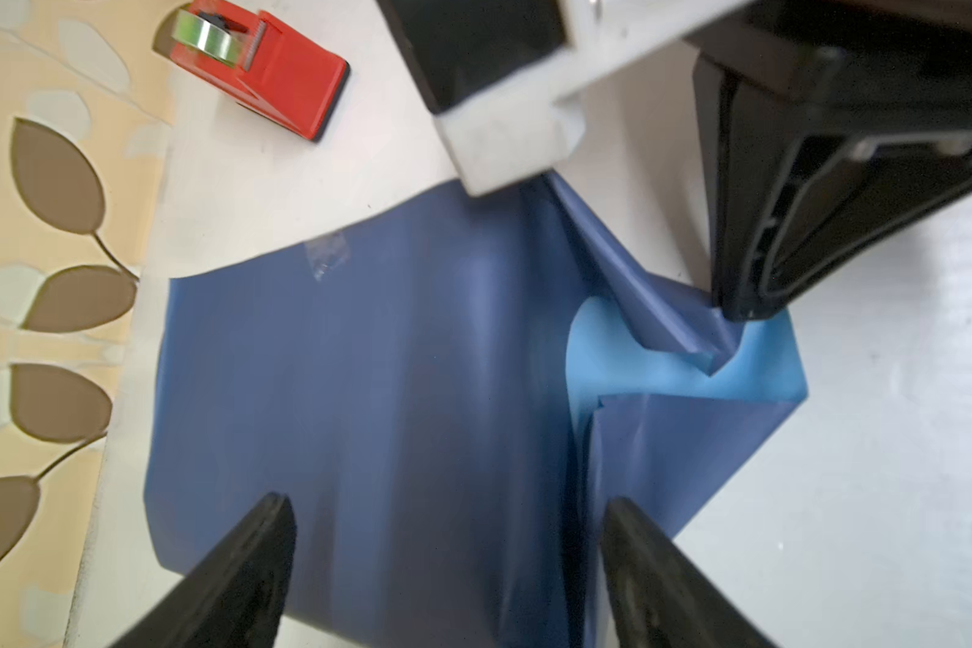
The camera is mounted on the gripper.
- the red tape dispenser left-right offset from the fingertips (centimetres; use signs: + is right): -11.5
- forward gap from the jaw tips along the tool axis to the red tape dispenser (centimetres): 24.9
